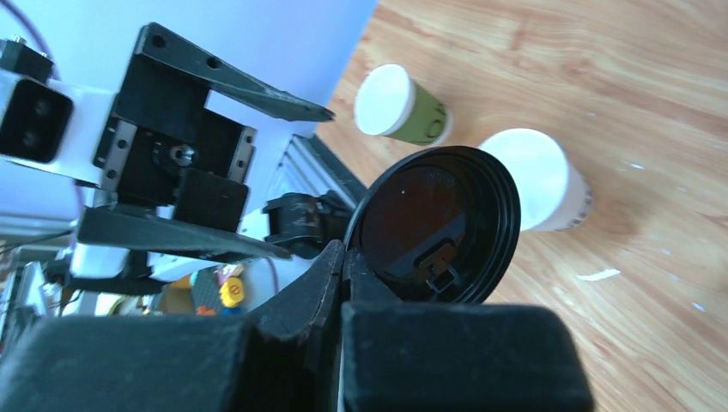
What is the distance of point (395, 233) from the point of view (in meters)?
0.170

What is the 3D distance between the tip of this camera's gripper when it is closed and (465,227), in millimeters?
70

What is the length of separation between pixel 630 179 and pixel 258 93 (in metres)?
0.335

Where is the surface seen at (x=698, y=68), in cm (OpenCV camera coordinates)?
(29.1, -11.7, 31.5)

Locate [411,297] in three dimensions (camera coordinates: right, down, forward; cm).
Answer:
(2.4, 4.4, 17.4)

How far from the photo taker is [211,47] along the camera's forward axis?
64.4 centimetres

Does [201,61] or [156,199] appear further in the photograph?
[156,199]

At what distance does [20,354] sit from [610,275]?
40.6cm

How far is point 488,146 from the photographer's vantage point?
0.334 metres

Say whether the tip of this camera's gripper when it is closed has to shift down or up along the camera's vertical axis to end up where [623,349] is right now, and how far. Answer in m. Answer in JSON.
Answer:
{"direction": "down", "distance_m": 0.111}

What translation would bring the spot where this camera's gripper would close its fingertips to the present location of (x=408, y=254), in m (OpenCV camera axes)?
(0.028, 0.006, 0.025)

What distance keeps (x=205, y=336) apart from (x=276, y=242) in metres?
0.485

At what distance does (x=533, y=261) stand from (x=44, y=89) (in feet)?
1.391

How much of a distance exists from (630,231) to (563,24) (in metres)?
0.239

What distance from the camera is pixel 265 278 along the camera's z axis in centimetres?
79.1

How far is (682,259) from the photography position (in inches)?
11.89

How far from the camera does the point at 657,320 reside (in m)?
0.308

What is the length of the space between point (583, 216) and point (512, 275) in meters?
0.098

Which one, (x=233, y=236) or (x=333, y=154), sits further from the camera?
(x=333, y=154)

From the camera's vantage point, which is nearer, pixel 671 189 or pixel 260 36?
pixel 671 189

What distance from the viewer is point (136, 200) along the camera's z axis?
249 millimetres

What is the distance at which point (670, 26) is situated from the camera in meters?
0.335

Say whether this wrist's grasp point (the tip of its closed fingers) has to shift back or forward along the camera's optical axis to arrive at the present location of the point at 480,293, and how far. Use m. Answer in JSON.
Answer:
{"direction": "forward", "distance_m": 0.040}

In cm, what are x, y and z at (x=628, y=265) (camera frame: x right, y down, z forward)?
(24.2, 5.6, 32.9)

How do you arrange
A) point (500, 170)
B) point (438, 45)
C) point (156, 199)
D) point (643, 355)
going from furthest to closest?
point (438, 45), point (643, 355), point (156, 199), point (500, 170)

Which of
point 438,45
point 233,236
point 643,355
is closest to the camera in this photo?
point 233,236

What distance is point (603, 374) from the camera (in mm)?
330
